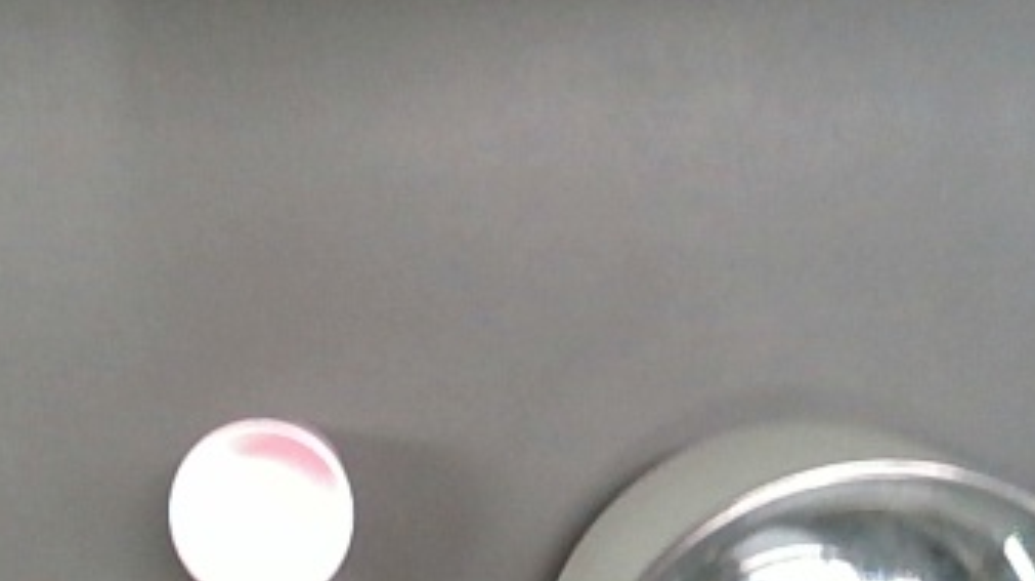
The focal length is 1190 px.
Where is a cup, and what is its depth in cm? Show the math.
Pixel: (262, 514)
Edge pixels: (167, 514), (354, 514)
Apparent size = 354 - 167 = 187 px
Actual size ≈ 8.3 cm
Distance from the camera = focal length · actual size / apparent size = 1190 · 8.3 / 187 = 52.8 cm
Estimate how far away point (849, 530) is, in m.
0.504
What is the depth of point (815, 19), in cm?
55.7
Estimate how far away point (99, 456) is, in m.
0.573
